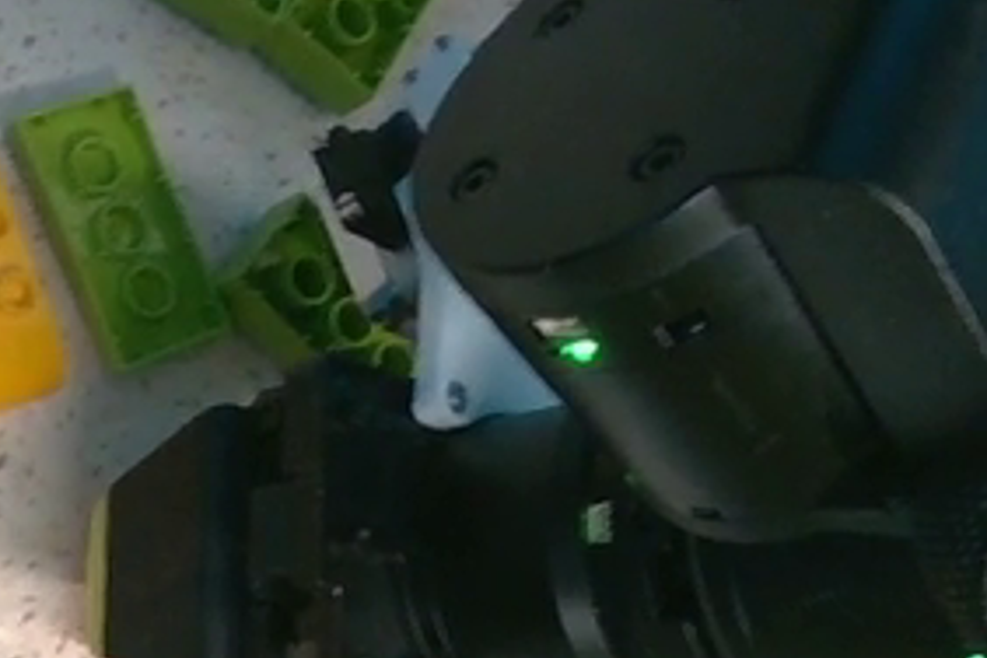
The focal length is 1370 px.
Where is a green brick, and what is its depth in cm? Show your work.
Position in the image: (120, 218)
Opposite edges: (64, 101), (172, 359)
Size in the image = √((172 - 64)² + (359 - 101)²) = 280 px
Actual size ≈ 6.6 cm
Distance = focal length × actual size / size in the image = 1370 × 6.6 / 280 = 32.3 cm
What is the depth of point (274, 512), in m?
0.24
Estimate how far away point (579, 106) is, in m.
0.16
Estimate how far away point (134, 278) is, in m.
0.33
